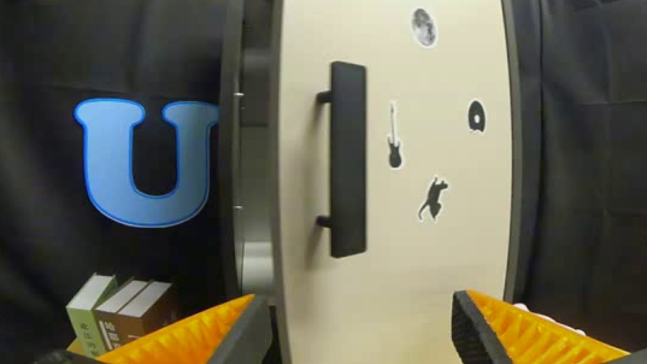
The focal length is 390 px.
Operator: Depth comparison between the surface at (183,230) and the surface at (566,181): which is farther?
Robot: The surface at (566,181).
Operator: Distance of the surface at (646,293) from the lens?
Robot: 80.8 centimetres.
Operator: Is the surface at (605,175) in excess of 200 centimetres from the lens? Write 1 for yes and 0 for no.
Robot: 0
Operator: depth from camera for the surface at (95,9)
Robot: 71.1 centimetres.
Operator: How distant is the surface at (566,181) from the surface at (605,175)?
Robot: 14.9 centimetres.
Operator: Can you tell how far the surface at (582,122) is from the camera?
Robot: 104.8 centimetres.
